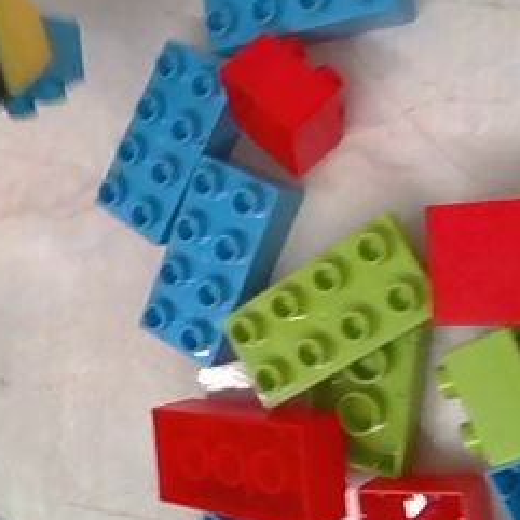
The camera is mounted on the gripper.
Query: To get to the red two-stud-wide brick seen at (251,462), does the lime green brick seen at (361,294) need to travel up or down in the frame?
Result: down
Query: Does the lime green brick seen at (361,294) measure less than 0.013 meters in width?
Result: No
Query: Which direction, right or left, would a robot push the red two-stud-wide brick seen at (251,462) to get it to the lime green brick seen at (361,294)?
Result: right
